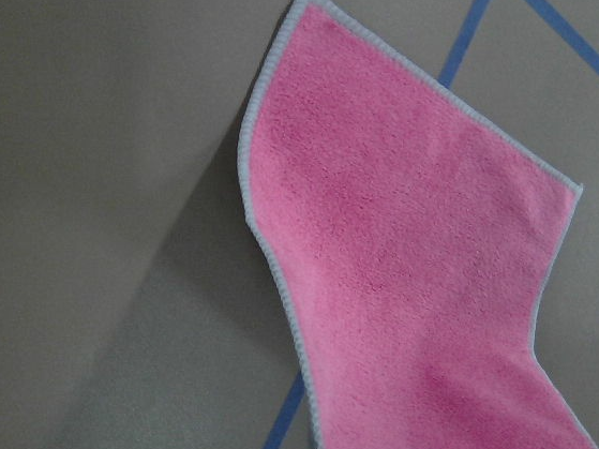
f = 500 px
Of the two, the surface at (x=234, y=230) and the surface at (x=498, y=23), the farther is the surface at (x=498, y=23).
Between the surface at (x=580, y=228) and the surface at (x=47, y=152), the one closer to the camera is the surface at (x=47, y=152).
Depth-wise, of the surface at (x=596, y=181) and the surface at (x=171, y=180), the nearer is the surface at (x=171, y=180).
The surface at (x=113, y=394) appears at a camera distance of 243 mm.
